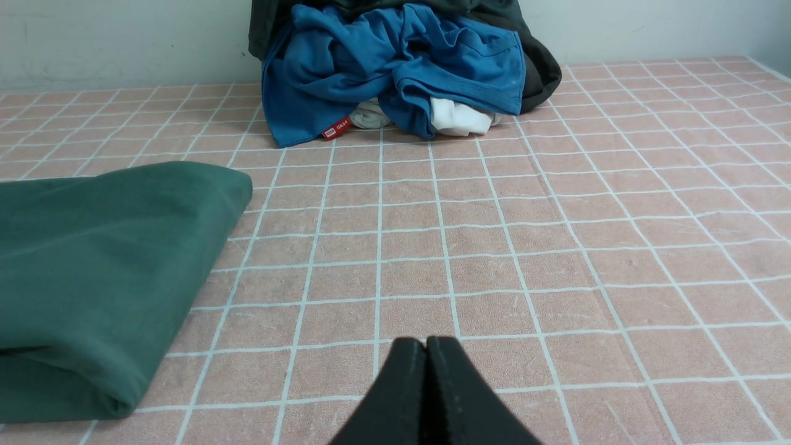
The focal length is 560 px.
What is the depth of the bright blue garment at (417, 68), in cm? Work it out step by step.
Real size ≈ 26.8 cm
Edge pixels: (262, 77), (524, 62)
Apparent size = sqrt((524 - 262)^2 + (77 - 62)^2) = 262 px
Depth = focal length * real size / apparent size = 560 * 26.8 / 262 = 57.3 cm
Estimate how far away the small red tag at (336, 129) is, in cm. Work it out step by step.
Real size ≈ 3.2 cm
Edge pixels: (324, 138), (350, 120)
Apparent size = sqrt((350 - 324)^2 + (138 - 120)^2) = 32 px
Depth = focal length * real size / apparent size = 560 * 3.2 / 32 = 56.0 cm
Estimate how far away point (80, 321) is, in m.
0.290
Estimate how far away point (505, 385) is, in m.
0.309
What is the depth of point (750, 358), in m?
0.320
